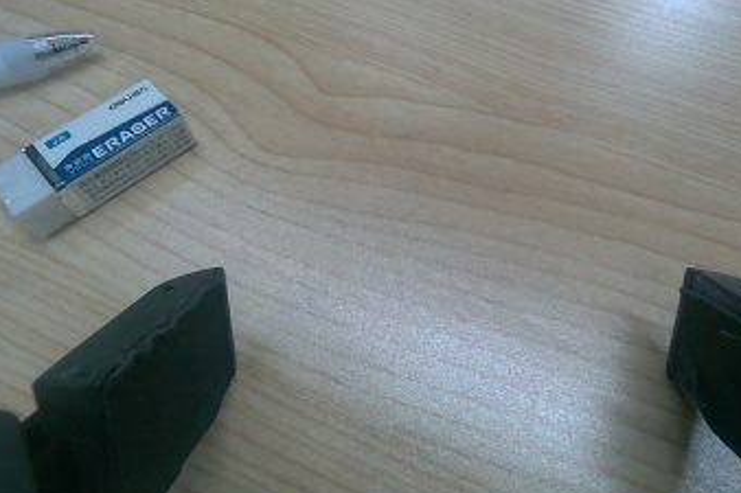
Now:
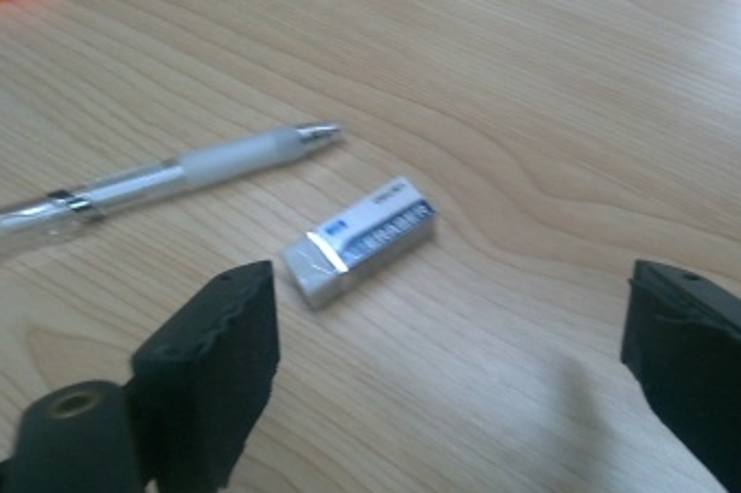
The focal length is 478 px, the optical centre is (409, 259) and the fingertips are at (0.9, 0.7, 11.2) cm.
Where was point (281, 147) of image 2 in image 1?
[10, 63]
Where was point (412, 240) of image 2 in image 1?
[161, 149]
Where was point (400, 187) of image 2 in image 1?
[142, 90]
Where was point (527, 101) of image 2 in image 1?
[314, 3]
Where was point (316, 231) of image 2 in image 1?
[34, 145]
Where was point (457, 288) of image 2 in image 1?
[215, 198]
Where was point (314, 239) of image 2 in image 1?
[29, 155]
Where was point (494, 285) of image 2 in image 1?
[258, 191]
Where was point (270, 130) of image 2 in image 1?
out of view
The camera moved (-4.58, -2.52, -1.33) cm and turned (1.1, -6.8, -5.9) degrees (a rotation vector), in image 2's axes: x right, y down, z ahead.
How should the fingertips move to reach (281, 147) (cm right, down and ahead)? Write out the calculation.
Match in image 1: (10, 63)
Lens distortion: small
With the camera's turn undone = (10, 63) rotated by (-1.1, 6.8, 5.9) degrees = (120, 56)
Disparity in x = 120 - 281 = -161 px
Pixels from centre = 120 - 409 = -289 px
Depth = (focal length * move right - pixels from centre * move ahead) / disparity = (478 * (-4.58) - (-289) * (-1.33)) / (-161) = (-2189.24 - 384.37) / (-161) = -2573.61 / (-161) = 16.0 cm
Right of the camera = (x - centre x) * depth / focal length = (281 - 409) * 16.0 / 478 = -4.3 cm
Down from the camera = (y - centre y) * depth / focal length = (147 - 259) * 16.0 / 478 = -3.7 cm
Offset = (right, down, depth) - fingertips = (-4.3, -3.7, 16.0) - (0.9, 0.7, 11.2) = (-5.2, -4.4, 4.8) cm
Between the fingers? no
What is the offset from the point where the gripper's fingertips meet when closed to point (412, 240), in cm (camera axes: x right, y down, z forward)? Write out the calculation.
Match in image 1: (161, 149)
Lens distortion: small
With the camera's turn undone = (161, 149) rotated by (-1.1, 6.8, 5.9) degrees = (241, 143)
Disparity in x = 241 - 412 = -171 px
Pixels from centre = 241 - 409 = -168 px
Depth = (focal length * move right - pixels from centre * move ahead) / disparity = (478 * (-4.58) - (-168) * (-1.33)) / (-171) = (-2189.24 - 223.44) / (-171) = -2412.68 / (-171) = 14.1 cm
Right of the camera = (x - centre x) * depth / focal length = (412 - 409) * 14.1 / 478 = 0.1 cm
Down from the camera = (y - centre y) * depth / focal length = (240 - 259) * 14.1 / 478 = -0.6 cm
Offset = (right, down, depth) - fingertips = (0.1, -0.6, 14.1) - (0.9, 0.7, 11.2) = (-0.8, -1.3, 2.9) cm
Between the fingers? no
